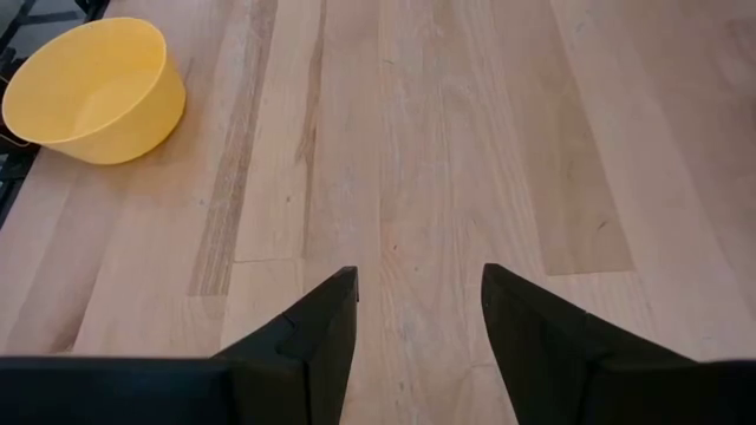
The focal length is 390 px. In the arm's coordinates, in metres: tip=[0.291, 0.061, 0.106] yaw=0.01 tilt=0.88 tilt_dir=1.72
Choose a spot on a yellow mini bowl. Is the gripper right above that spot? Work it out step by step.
Yellow mini bowl: at (92, 102)
Going straight down, the gripper lands at: (433, 348)
Offset right in the image ≈ -0.268 m
Offset up in the image ≈ 0.201 m
Image right, in the arm's axes = (cos(yaw), sin(yaw)) = (cos(0.01), sin(0.01)) = (1.000, 0.010)
Image up, in the arm's axes = (-sin(yaw), cos(yaw)) = (-0.010, 1.000)
Move = offset right × image right + offset up × image up = -0.268 × (1.000, 0.010) + 0.201 × (-0.010, 1.000) = (-0.270, 0.198) m
Goal = tip + move = (0.291, 0.061) + (-0.270, 0.198) = (0.021, 0.259) m
Distance to move = √((-0.270)² + 0.198²) = 0.335 m
Lined up (within 0.02 m)? 0.335 ≥ 0.02, so no
